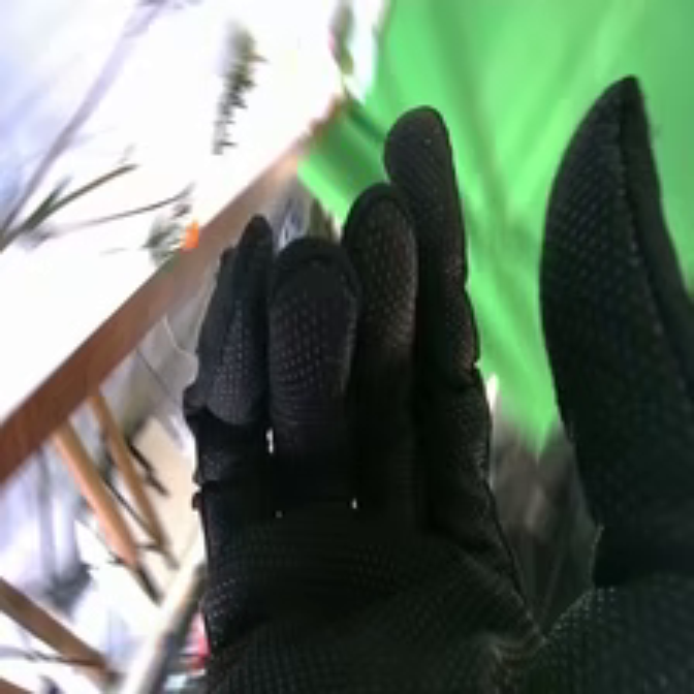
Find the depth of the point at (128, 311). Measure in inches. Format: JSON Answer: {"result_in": 7.0}
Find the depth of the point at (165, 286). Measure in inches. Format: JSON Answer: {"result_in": 7.8}
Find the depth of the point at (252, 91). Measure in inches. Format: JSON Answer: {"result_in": 8.3}
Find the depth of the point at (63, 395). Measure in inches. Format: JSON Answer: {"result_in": 6.2}
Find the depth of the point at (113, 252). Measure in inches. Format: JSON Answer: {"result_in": 6.2}
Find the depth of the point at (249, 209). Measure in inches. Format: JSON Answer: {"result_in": 10.3}
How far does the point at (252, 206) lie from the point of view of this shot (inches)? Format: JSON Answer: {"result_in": 10.3}
